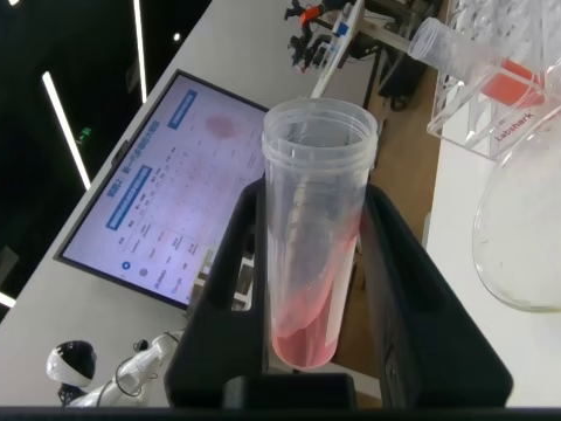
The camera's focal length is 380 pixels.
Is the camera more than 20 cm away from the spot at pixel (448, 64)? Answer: Yes
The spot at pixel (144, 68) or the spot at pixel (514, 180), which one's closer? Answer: The spot at pixel (514, 180), by the look of it.
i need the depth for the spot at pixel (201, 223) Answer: Depth: 296 cm.
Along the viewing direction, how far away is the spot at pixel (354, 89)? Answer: Its depth is about 448 cm.
